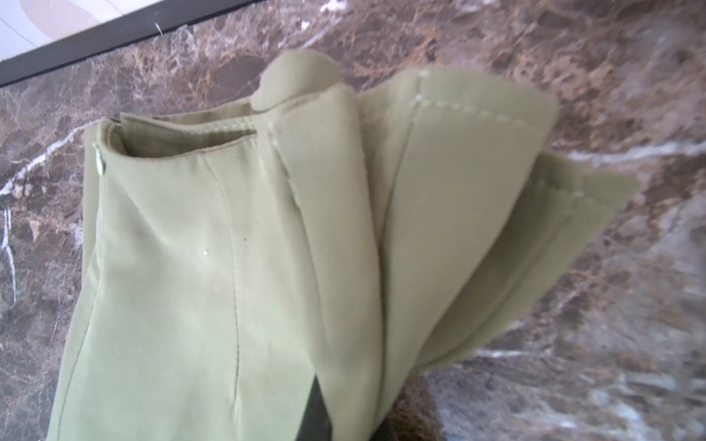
The range from the camera to the spot at pixel [248, 336] is 11.1cm.
Going straight from the spot at pixel [536, 340] to the spot at pixel [453, 422] covers 4.6cm.
The actual distance between the spot at pixel [647, 259] and the spot at pixel [592, 107] is close to 5.2cm.
The depth of the spot at pixel [647, 259] is 9.2cm.
A straight line from the spot at pixel [621, 377] to the spot at pixel [248, 336] would be 13.9cm long.
